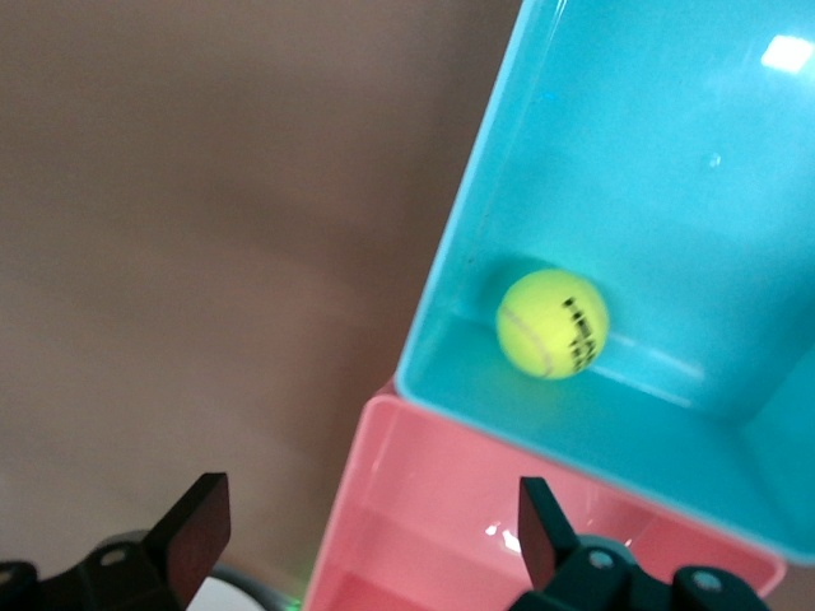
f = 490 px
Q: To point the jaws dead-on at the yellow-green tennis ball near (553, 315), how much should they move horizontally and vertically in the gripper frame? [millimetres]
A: 95 right and 41 up
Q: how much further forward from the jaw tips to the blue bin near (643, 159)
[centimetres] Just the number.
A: 14.9
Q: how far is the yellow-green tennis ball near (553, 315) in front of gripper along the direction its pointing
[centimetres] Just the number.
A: 12.8
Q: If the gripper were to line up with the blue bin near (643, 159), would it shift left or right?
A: right
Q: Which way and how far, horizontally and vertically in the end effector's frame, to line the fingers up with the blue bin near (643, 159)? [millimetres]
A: 154 right and 133 up
